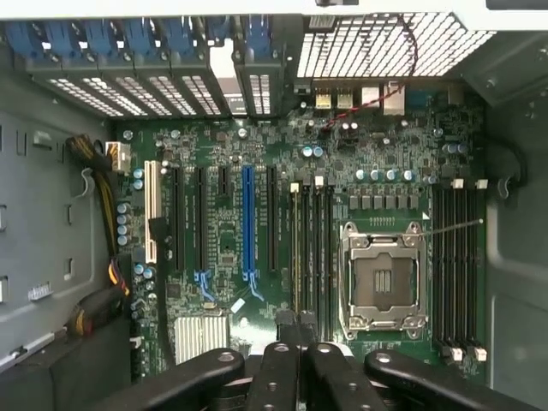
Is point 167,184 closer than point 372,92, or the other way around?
point 372,92

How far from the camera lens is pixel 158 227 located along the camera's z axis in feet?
0.904

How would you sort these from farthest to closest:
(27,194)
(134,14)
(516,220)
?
(516,220), (27,194), (134,14)

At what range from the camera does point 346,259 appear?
0.963 feet

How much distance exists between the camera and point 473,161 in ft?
0.966

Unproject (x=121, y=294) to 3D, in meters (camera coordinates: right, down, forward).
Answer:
(-0.110, 0.061, 0.244)

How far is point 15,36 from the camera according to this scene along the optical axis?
0.559 ft

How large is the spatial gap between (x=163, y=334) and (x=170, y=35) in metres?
0.236

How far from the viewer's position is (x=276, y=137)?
29.5cm

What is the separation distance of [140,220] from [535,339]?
32.3 cm

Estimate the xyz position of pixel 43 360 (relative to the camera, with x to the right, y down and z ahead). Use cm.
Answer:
(-12.9, 8.5, 18.7)

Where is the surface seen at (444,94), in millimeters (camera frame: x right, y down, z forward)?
(142, -95, 276)

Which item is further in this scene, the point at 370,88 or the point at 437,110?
the point at 437,110

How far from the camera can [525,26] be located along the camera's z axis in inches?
6.26

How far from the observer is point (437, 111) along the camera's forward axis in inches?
11.51

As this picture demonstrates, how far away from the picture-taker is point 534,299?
0.243m

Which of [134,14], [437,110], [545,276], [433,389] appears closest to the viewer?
[433,389]

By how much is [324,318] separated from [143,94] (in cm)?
22.8

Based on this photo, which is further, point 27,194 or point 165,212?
point 165,212

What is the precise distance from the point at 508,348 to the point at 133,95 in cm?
34.8

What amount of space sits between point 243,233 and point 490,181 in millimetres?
219

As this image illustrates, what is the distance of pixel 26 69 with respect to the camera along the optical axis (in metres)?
0.187

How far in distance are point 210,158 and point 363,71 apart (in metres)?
0.142
